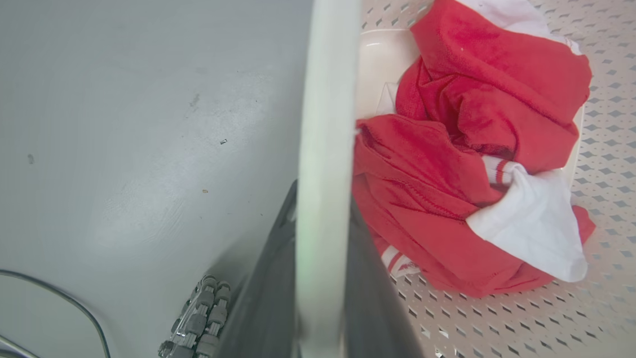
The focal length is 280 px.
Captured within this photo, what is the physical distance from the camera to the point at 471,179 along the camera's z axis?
178 mm

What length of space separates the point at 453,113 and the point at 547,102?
2.39 inches

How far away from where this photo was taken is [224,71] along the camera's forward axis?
0.974ft

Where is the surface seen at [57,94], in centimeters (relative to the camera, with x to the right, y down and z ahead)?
(-32.7, -10.5, 33.8)

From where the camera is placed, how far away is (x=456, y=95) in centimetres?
19.5

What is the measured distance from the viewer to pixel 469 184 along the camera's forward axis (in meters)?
0.180

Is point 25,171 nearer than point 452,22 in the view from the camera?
No

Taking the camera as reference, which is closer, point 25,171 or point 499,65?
point 499,65

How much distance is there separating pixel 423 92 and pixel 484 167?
0.258 ft

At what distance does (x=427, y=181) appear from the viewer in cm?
18.9

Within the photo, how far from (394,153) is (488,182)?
6.4 centimetres

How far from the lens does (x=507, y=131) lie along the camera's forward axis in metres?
0.176

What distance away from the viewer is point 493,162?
0.602 feet

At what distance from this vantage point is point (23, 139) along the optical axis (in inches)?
13.92

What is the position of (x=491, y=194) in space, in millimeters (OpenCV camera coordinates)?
(116, 10, 179)

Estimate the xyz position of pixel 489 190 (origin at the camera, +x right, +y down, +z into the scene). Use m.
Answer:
(0.113, 0.008, 0.178)

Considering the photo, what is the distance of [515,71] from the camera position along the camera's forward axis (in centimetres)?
18.2

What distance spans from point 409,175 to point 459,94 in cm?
7.1

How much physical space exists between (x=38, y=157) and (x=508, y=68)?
533 mm
